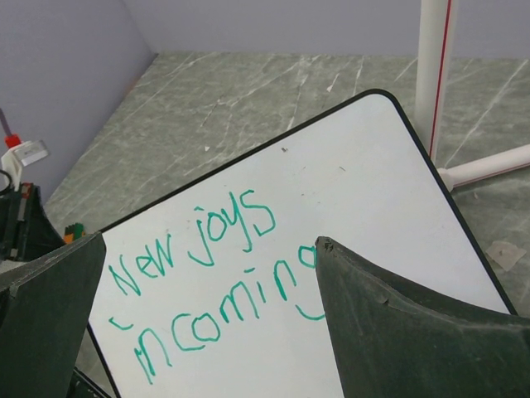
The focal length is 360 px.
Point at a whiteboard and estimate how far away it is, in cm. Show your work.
Position in the image: (208, 323)
Edge pixels: (110, 372), (448, 195)
Span in the image = sqrt((448 - 110)^2 + (372 - 195)^2) = 382 px
Physical span: about 41.3 cm
Depth = focal length * physical span / span in the image = 360 * 41.3 / 382 = 38.9 cm
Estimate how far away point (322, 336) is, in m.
0.37
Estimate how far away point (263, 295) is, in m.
0.39
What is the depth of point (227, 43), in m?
0.83
